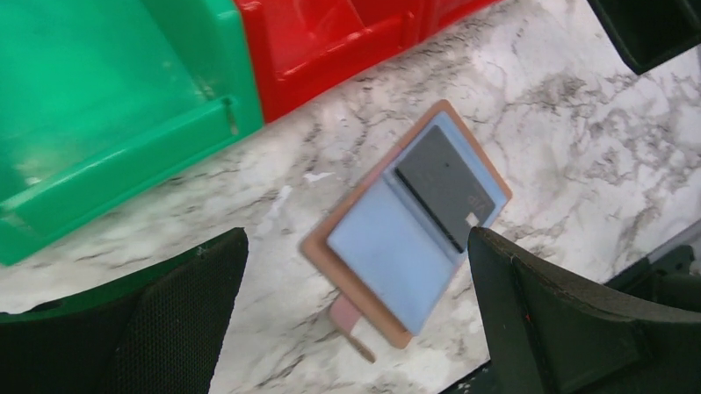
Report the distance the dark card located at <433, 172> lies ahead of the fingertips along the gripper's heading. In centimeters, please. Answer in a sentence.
The axial distance from the jaws to the dark card located at <433, 172> is 10.6 cm.
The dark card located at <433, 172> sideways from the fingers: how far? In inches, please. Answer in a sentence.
Measured left/right from the fingertips, the dark card located at <433, 172> sits 2.0 in to the right.
